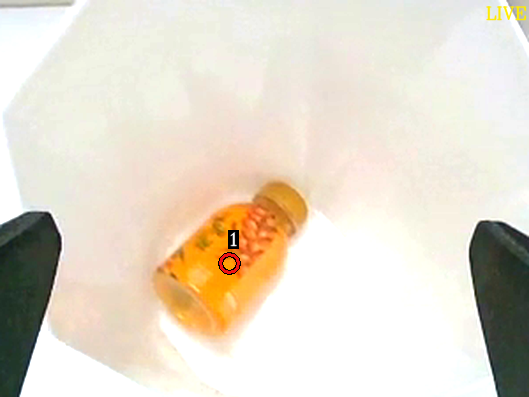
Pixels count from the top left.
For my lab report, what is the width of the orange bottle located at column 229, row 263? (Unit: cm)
6.2 cm
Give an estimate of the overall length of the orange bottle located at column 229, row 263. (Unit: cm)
12.6 cm
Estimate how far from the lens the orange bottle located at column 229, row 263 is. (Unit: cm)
44.3 cm
